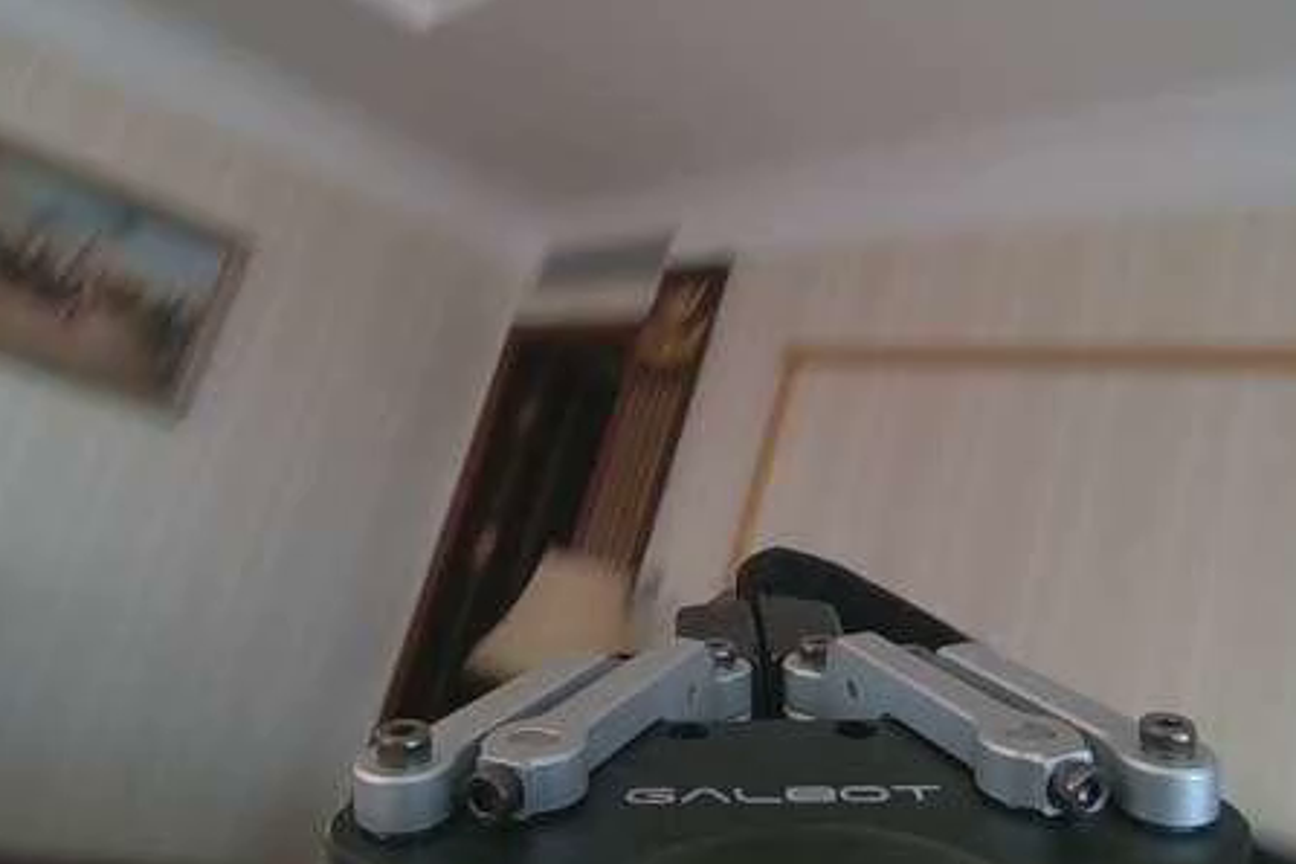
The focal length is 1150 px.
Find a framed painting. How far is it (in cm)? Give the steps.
Location: (71, 268)
Opposite edges: (36, 366), (108, 179)
Apparent span = √((108 − 36)² + (366 − 179)²) = 200 px
Real span ≈ 57.6 cm
Depth = focal length × real span ÷ apparent span = 1150 × 57.6 ÷ 200 = 331.2 cm
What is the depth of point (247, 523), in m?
3.600
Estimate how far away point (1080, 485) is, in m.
2.177
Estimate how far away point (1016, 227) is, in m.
2.537
